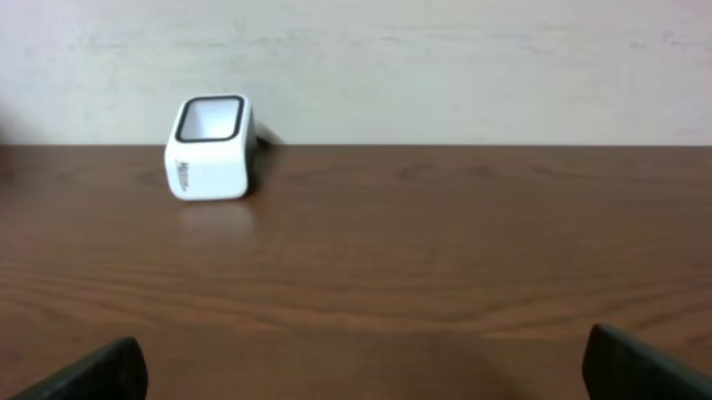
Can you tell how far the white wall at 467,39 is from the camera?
Approx. 53.3 centimetres.
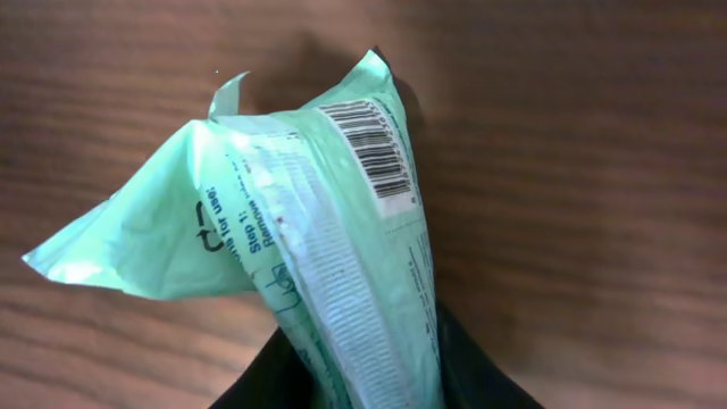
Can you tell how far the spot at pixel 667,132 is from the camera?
Approx. 9.0 centimetres.
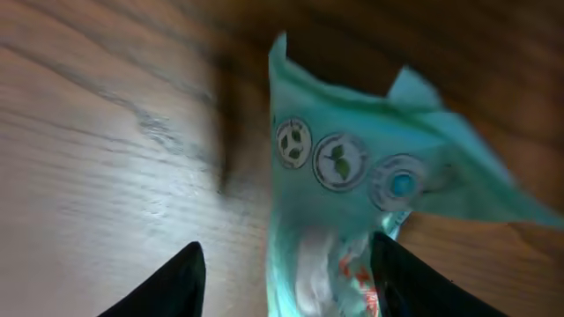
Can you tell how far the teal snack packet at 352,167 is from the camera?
Approx. 10.4 centimetres.
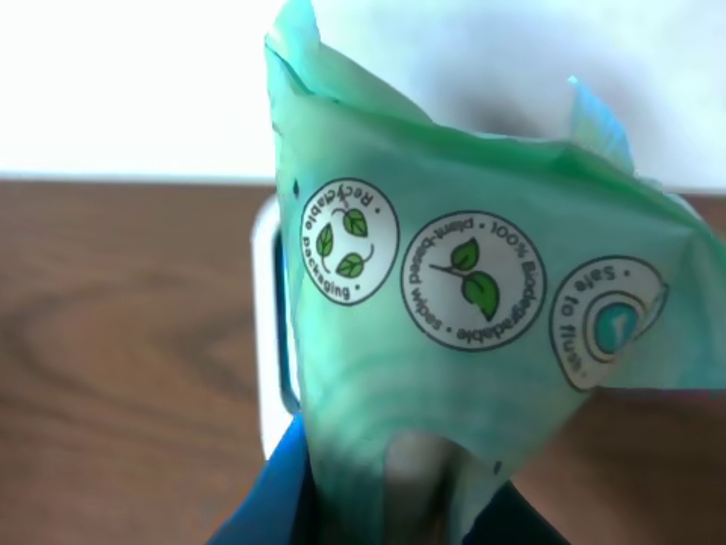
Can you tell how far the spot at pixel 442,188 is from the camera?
Approx. 6.4 centimetres.
